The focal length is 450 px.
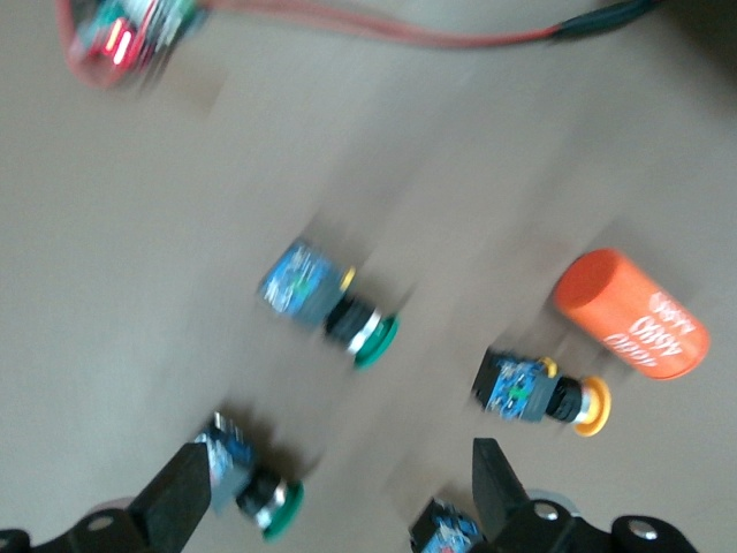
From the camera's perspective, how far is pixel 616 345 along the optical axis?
0.869ft

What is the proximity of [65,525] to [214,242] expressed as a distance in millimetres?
215

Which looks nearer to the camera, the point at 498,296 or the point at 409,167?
the point at 409,167

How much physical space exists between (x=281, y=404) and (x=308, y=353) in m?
0.039

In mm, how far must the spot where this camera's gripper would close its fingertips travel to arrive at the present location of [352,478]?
158

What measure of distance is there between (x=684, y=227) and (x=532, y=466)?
7.54 inches

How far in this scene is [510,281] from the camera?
0.284 metres

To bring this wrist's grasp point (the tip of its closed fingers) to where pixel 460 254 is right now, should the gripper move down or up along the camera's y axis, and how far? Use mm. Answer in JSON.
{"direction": "up", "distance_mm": 79}

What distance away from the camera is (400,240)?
270 mm

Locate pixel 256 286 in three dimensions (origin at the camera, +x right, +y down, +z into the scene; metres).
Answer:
(-0.069, 0.003, 0.267)

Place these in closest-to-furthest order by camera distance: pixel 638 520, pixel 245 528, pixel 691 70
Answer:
pixel 638 520 → pixel 691 70 → pixel 245 528

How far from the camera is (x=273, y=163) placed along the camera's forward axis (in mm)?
252

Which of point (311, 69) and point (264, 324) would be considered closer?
point (311, 69)

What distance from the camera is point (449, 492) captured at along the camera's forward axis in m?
0.316

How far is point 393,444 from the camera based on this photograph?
0.302 meters

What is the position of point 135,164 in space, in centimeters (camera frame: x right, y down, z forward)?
(-13.0, -6.5, 24.4)

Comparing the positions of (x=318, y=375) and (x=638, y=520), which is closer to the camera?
(x=638, y=520)

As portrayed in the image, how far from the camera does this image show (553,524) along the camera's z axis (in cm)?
9.9

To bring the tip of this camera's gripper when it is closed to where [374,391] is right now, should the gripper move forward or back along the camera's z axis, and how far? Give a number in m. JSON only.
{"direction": "forward", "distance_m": 0.127}

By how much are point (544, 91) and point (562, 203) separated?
67mm

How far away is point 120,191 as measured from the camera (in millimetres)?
246

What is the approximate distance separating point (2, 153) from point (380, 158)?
0.665 ft

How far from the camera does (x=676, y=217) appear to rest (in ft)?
0.935

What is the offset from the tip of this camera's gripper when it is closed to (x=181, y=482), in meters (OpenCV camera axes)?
(-0.045, -0.005, -0.037)

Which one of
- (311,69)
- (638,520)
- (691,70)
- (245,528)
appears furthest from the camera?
(245,528)

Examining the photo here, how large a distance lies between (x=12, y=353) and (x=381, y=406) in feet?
0.737

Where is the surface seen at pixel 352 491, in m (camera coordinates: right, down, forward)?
(-0.013, 0.145, 0.307)
